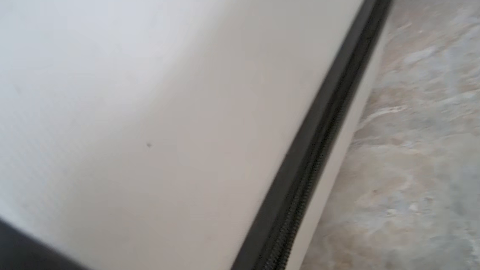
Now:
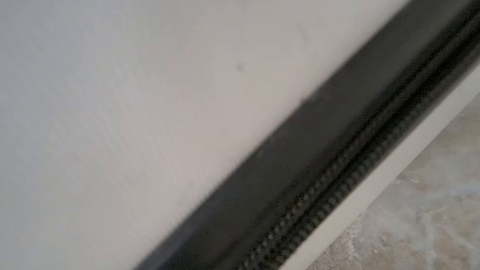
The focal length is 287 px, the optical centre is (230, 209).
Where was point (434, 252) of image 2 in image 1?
[333, 261]
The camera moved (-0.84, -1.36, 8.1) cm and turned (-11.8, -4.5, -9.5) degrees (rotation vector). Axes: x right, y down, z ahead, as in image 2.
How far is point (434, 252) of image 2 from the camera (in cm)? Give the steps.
Match in image 1: (333, 261)
Lens distortion: small
Without the rotation = (333, 261) rotated by (11.8, 4.5, 9.5) degrees = (351, 220)
Parallax in x = 351 - 434 = -83 px
Pixels from centre = 351 - 230 = 121 px
Depth = (focal length × move right - pixels from centre × move ahead) / parallax = (287 × (-0.84) - 121 × 8.1) / (-83) = (-241.08 - 980.1) / (-83) = -1221.18 / (-83) = 14.7 cm
